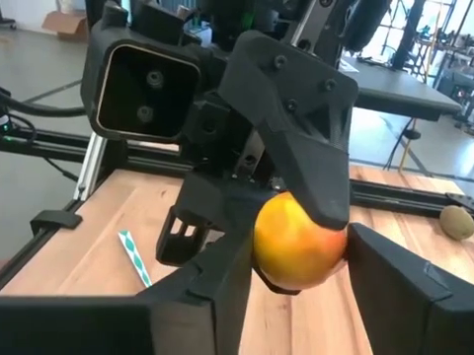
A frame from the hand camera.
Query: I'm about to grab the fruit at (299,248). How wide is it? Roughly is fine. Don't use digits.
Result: twenty-nine millimetres
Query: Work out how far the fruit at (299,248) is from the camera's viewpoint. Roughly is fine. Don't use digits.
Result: ninety-five millimetres
